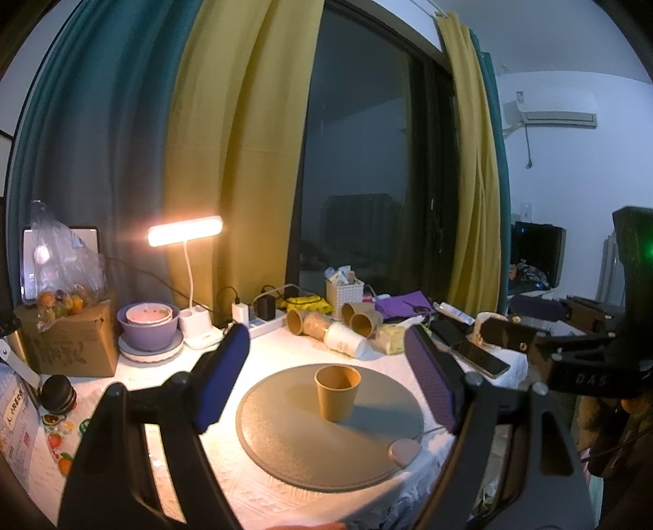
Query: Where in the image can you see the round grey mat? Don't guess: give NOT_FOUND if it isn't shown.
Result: (285, 448)
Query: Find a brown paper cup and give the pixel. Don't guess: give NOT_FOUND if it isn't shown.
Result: (337, 392)
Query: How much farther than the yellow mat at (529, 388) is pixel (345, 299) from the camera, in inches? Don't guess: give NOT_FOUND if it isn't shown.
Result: NOT_FOUND
